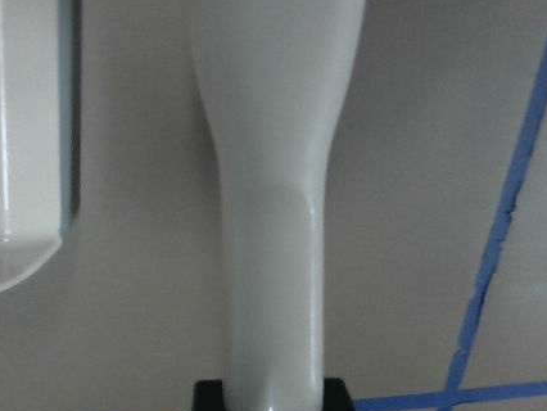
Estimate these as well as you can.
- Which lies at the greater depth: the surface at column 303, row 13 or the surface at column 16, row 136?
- The surface at column 16, row 136.
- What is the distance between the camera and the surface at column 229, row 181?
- Approximately 5.2 inches.
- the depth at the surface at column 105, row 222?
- Approximately 8.7 inches.
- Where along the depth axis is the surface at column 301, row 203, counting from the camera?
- Approximately 5.1 inches.
